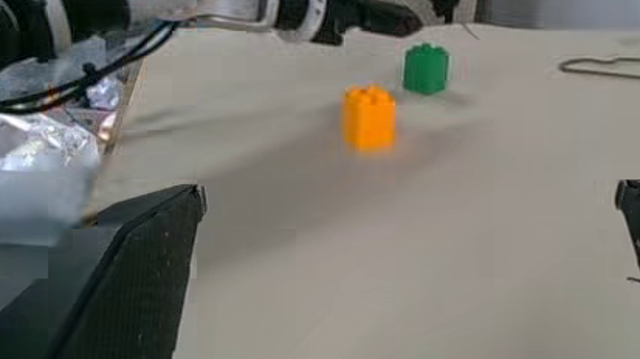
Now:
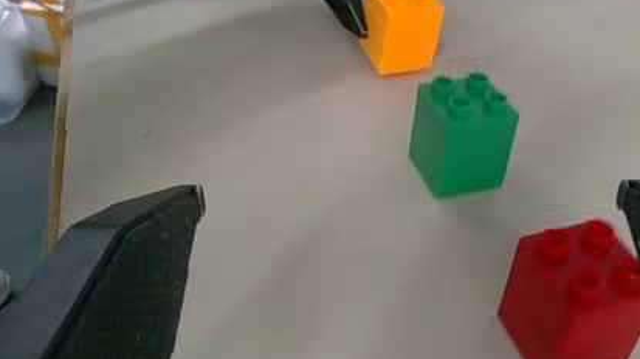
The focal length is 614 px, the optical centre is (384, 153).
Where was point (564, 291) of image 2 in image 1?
out of view
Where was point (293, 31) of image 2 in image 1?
[297, 220]
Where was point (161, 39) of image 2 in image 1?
hidden
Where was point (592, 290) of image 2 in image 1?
out of view
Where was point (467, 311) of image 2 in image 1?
out of view
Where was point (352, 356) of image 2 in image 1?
out of view
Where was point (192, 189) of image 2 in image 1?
on the gripper
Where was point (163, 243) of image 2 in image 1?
on the gripper
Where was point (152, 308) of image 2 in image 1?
on the gripper
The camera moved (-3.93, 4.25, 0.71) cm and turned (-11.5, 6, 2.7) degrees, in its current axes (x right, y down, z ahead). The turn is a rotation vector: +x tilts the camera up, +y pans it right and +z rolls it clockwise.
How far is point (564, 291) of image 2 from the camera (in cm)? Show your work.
In image 1: out of view, so can't triangulate
Depth: about 17.7 cm
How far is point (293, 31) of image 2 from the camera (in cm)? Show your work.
In image 1: (297, 220)
Lens distortion: small
Corrected for the turn = (297, 220) rotated by (11.5, -6, -2.7) degrees = (231, 102)
Disparity in y = 102 - 31 = 71 px
Pixels from centre = 102 - 153 = -51 px
Depth = (focal length * move down - pixels from centre * move ahead) / disparity = (614 * 4.25 - (-51) * 0.71) / 71 = (2609.5 - (-36.21)) / 71 = 2645.71 / 71 = 37.3 cm
